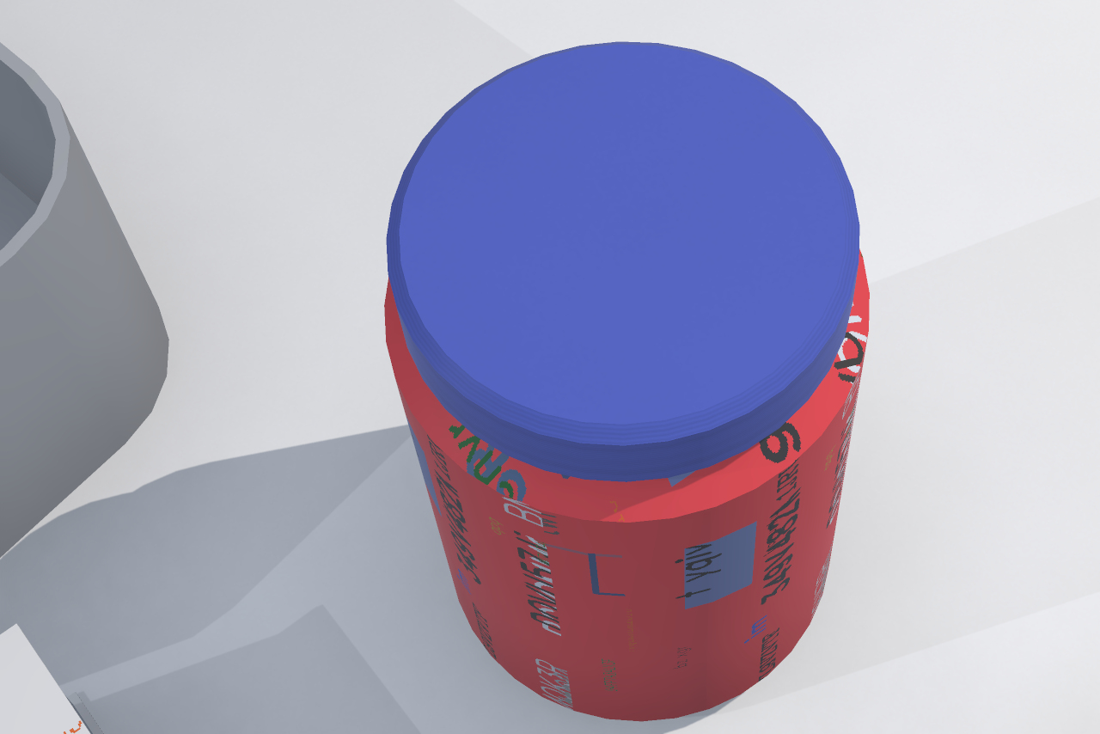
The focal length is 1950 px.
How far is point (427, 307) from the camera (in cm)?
25.5
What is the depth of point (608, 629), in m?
0.297
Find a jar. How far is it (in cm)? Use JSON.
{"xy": [630, 369], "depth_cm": 24.8}
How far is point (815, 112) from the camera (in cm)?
40.1
